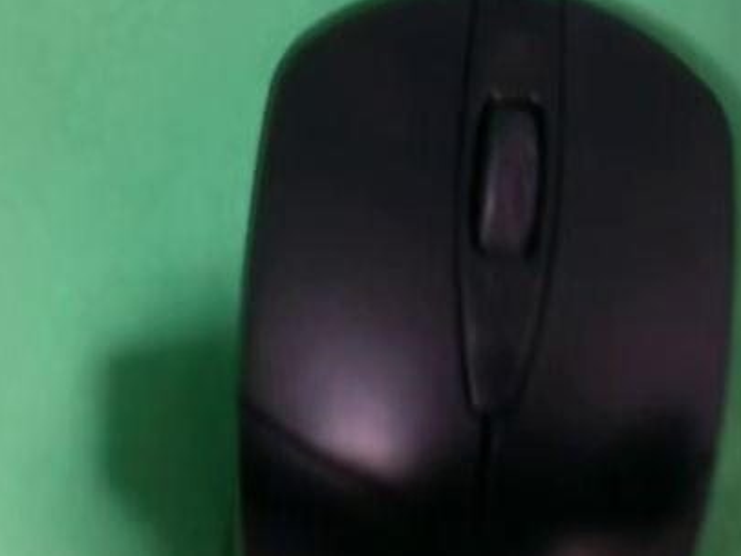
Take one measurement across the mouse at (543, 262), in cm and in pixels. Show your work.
Physical size ≈ 5.9 cm
Edges: (248, 253), (732, 268)
Size in the image = √((732 - 248)² + (268 - 253)²) = 484 px
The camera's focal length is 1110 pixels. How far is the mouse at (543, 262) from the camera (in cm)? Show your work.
Distance from the camera = focal length · physical size / size in the image = 1110 · 5.9 / 484 = 13.5 cm
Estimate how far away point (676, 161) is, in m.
0.14
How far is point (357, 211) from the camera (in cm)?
13.4
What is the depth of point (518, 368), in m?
0.13
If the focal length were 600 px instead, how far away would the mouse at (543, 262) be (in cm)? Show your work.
Distance from the camera = focal length · physical size / size in the image = 600 · 5.9 / 484 = 7.3 cm
